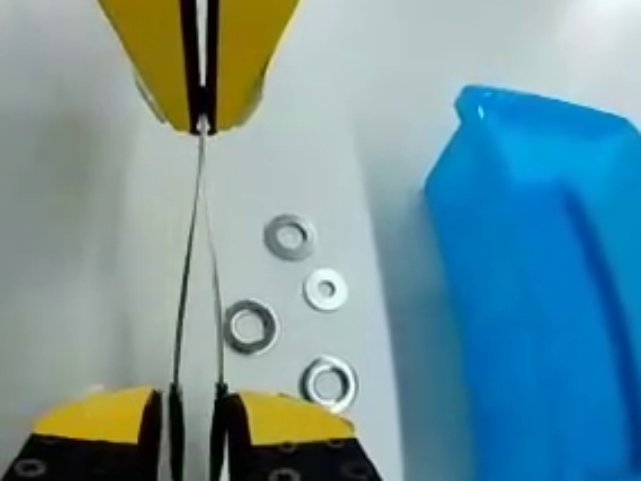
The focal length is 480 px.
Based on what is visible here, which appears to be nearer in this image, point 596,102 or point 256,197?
point 256,197

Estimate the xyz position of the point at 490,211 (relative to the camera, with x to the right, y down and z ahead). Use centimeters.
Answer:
(6.0, -0.8, 15.9)

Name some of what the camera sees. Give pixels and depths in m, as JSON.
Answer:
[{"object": "small round silver metal washers", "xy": [251, 328], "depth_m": 0.158}, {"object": "thin silver metal tweezers", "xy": [195, 238], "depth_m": 0.168}]

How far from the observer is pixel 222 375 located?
0.483 feet

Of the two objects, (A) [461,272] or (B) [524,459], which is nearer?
(B) [524,459]

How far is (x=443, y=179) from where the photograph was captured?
19.2 cm

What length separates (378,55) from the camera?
25.7cm

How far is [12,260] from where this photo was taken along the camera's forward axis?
0.466 ft

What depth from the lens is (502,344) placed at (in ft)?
0.494

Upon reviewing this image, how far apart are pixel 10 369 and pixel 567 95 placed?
0.356 metres

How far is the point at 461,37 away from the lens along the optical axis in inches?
11.68

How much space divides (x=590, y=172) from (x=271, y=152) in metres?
0.170

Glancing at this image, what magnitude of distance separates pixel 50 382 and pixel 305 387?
3.21 inches

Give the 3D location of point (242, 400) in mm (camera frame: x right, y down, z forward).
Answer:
(-16, 37, 106)

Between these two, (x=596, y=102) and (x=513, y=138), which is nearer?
(x=513, y=138)

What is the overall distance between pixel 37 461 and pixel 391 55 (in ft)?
0.851

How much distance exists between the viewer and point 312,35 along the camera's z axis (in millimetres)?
251

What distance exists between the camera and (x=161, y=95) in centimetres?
9.6
